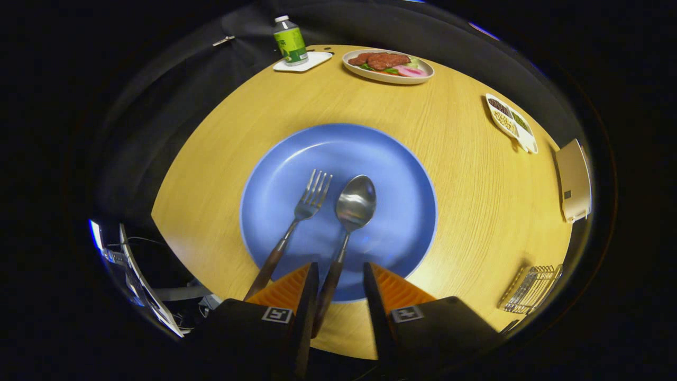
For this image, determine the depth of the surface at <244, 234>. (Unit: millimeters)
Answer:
158 millimeters.
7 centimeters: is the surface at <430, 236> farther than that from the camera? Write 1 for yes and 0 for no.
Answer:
1
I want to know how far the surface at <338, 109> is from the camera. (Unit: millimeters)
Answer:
240 millimeters.
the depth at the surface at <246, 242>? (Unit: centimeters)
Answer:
15.6 centimeters.
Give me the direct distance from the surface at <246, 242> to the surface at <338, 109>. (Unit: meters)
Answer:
0.245 meters.
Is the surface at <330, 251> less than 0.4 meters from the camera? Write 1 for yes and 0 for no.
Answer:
1
